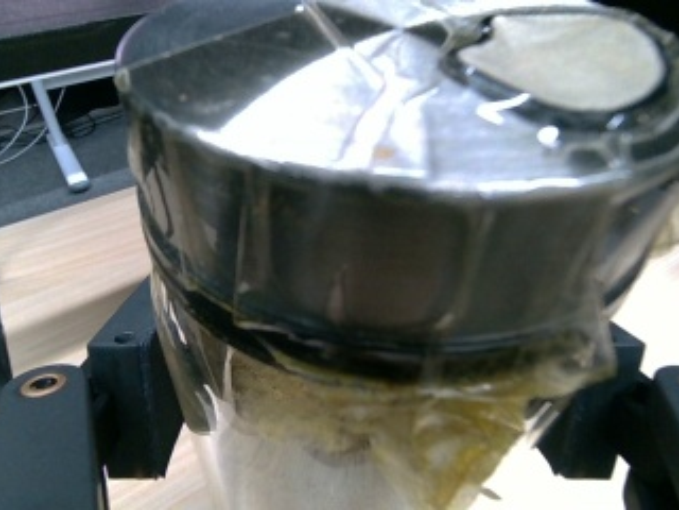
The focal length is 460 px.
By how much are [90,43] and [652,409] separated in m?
0.187

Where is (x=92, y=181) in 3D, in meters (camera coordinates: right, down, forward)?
(-0.891, -0.264, 1.588)

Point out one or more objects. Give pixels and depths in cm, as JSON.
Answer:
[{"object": "round jar", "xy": [382, 319], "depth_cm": 5.0}]

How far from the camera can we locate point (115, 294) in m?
0.354

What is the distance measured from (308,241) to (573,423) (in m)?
0.058

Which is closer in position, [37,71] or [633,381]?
[633,381]

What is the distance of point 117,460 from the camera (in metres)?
0.072

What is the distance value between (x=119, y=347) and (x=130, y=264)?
347mm

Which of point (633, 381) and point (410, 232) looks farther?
point (633, 381)

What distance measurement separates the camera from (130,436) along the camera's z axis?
7.2 cm

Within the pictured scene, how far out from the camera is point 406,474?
0.062 meters

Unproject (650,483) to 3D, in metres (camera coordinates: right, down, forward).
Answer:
(0.044, 0.032, 0.069)

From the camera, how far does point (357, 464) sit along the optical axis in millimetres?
62

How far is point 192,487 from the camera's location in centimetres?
24.3

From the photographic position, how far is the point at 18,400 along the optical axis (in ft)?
0.192

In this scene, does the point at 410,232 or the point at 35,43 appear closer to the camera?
the point at 410,232

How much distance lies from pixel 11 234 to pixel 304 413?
0.460 metres

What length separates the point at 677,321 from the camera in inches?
13.83
